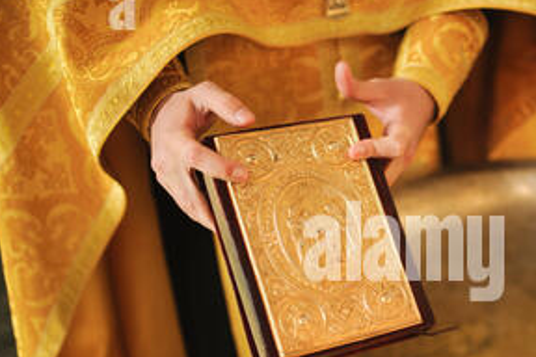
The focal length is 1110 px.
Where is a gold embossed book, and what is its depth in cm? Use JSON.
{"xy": [313, 246], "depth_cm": 86.0}
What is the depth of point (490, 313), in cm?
111.2
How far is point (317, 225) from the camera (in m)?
0.863
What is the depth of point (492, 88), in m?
1.198
